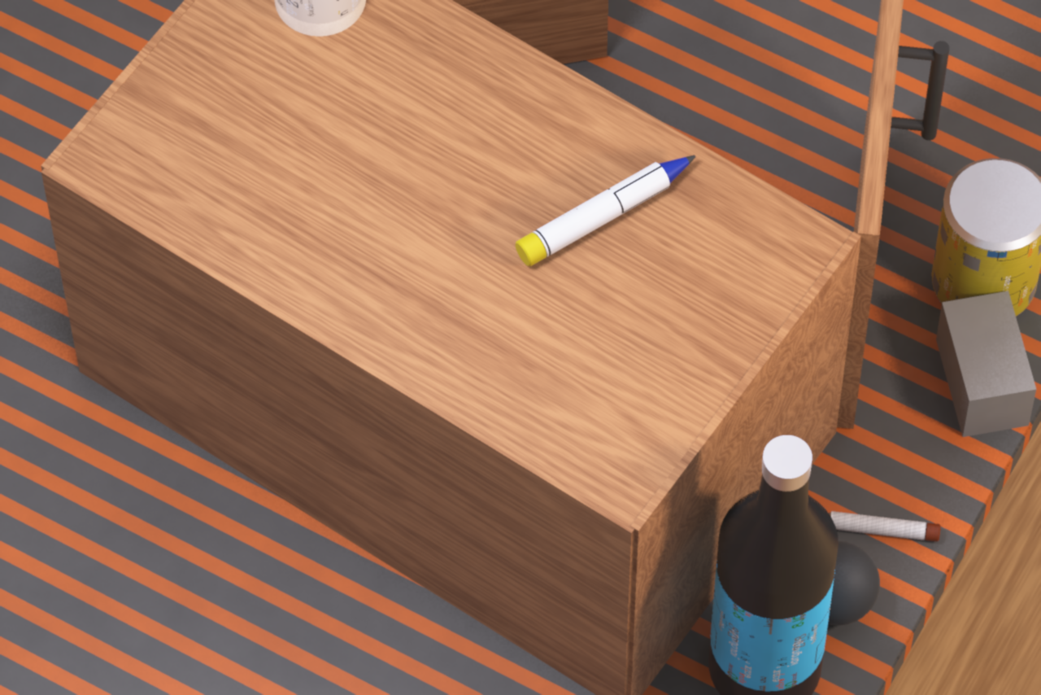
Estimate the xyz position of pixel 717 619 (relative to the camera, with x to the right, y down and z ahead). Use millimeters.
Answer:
(128, 177, 2836)

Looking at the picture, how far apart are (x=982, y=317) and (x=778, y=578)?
343 millimetres

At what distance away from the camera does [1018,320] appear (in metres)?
3.055

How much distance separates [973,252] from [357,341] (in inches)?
18.66

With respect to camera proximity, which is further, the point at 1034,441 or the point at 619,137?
the point at 1034,441

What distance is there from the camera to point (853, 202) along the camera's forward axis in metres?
3.102

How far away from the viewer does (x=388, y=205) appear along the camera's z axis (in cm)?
279.0

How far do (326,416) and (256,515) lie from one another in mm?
178

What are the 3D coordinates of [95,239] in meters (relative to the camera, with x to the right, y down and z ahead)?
(-0.276, -0.070, 2.835)

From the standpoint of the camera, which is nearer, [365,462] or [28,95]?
[365,462]

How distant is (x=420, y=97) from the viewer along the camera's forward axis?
283.0 cm

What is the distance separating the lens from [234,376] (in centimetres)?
287.1

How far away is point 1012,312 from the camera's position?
2.997 meters

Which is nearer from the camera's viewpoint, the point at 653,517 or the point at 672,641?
the point at 653,517

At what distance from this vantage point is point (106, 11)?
3183mm

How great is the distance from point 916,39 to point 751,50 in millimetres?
121

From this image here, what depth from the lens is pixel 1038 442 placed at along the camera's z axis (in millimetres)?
3829
